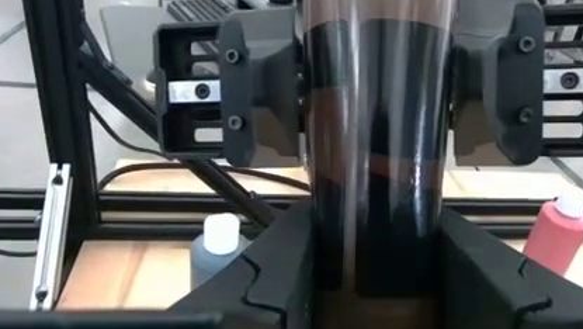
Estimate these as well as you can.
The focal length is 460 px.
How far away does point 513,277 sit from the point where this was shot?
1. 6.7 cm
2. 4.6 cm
1
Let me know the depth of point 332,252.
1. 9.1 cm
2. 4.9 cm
1
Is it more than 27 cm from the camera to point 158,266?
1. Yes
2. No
1
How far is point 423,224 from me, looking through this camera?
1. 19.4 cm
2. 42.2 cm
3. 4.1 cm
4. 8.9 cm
4
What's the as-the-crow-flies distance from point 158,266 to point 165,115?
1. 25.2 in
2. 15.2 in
2
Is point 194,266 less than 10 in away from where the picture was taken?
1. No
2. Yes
1
